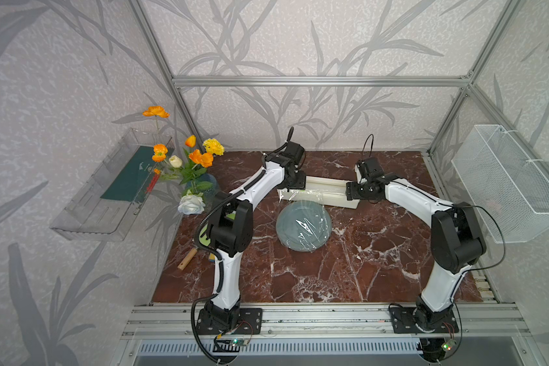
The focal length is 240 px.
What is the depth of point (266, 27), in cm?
83.0
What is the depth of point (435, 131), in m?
1.185
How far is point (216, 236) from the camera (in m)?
0.553
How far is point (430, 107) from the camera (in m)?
1.081
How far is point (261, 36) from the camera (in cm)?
85.4
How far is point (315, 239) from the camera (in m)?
0.893
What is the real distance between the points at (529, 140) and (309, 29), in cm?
79.6
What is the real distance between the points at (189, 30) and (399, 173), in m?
1.037
